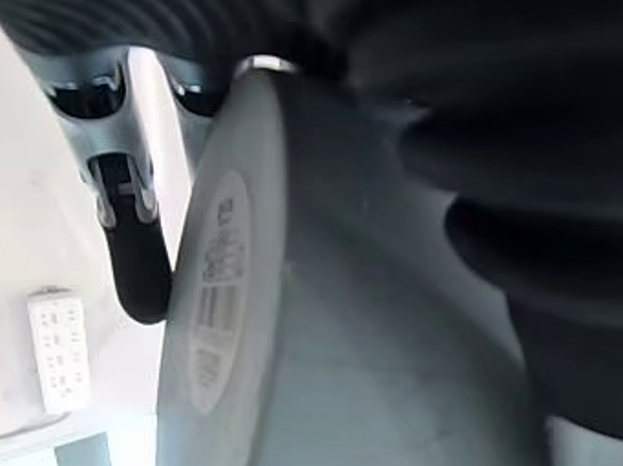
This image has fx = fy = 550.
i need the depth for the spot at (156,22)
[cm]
9.1
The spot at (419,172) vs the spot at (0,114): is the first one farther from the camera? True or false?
false
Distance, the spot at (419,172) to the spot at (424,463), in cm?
4.4
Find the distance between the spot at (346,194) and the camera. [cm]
7.9
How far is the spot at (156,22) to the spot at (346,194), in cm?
4.0
